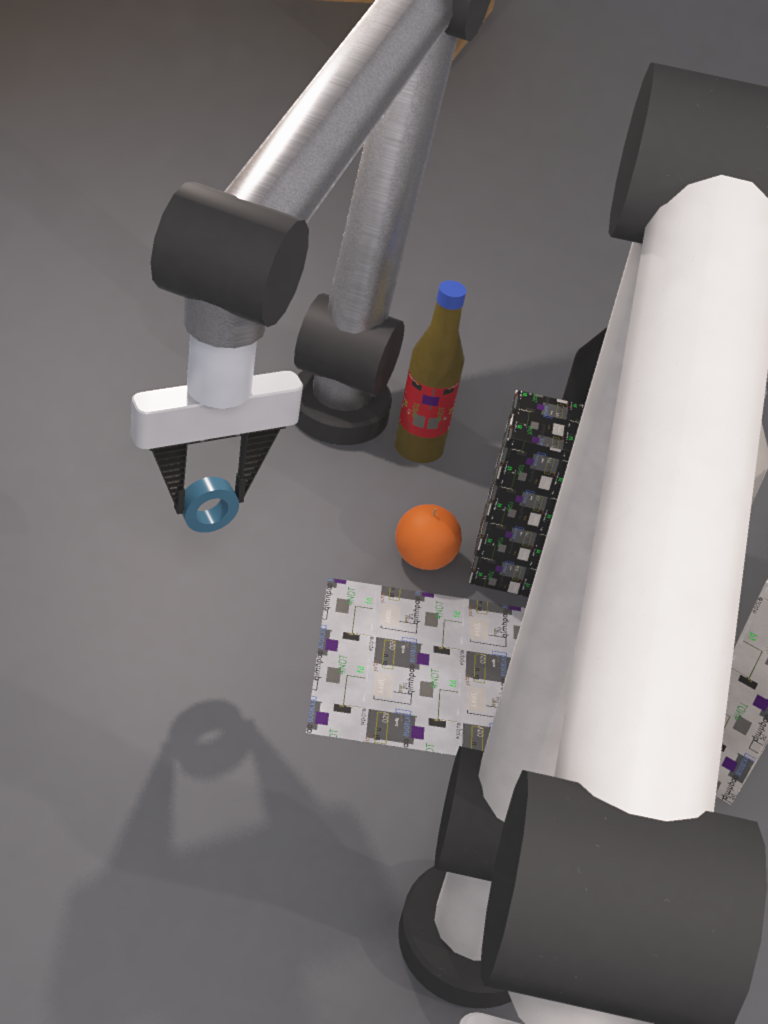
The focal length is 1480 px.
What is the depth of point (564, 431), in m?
1.483
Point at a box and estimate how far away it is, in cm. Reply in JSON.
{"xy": [524, 492], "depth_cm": 150.9}
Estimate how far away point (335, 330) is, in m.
1.669
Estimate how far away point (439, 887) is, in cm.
129.7
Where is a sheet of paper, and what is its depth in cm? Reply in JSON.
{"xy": [410, 667], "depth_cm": 151.7}
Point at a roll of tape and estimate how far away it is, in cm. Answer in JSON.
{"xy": [215, 514], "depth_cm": 142.0}
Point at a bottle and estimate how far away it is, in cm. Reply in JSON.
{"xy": [433, 380], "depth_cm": 165.6}
